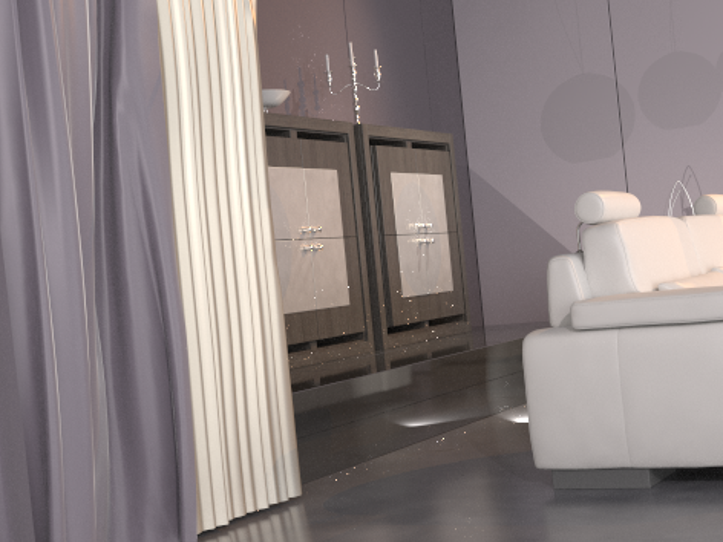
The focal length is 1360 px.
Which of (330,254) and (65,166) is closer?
(65,166)

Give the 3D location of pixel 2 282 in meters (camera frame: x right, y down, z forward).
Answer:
(-0.75, 0.02, 2.82)

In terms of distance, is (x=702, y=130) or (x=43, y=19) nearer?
(x=43, y=19)

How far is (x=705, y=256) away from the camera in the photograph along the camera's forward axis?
4.80 meters

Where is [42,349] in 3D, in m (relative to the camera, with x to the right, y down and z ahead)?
(-0.68, 0.17, 2.89)

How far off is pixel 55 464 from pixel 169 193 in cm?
82

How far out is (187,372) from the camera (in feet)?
11.0

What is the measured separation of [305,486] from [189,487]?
3.75 feet

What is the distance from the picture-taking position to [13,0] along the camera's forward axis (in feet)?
9.57

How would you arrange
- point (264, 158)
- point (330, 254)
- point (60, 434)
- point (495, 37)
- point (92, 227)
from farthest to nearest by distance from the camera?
point (495, 37), point (330, 254), point (264, 158), point (92, 227), point (60, 434)

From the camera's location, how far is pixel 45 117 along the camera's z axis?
9.75ft

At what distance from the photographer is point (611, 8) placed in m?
8.06

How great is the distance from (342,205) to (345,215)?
0.05 m

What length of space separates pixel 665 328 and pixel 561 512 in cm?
59

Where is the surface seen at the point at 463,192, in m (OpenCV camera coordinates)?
(0.63, -0.49, 8.44)

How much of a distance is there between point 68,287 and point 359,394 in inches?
80.4

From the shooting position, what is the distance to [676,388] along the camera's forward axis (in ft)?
12.1

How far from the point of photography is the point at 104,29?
3.38 metres

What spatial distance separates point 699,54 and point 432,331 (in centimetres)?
241

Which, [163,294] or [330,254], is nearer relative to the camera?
[163,294]

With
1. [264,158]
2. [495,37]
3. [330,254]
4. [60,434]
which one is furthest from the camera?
[495,37]

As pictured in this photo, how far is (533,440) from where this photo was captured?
12.8 ft

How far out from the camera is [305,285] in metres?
5.77
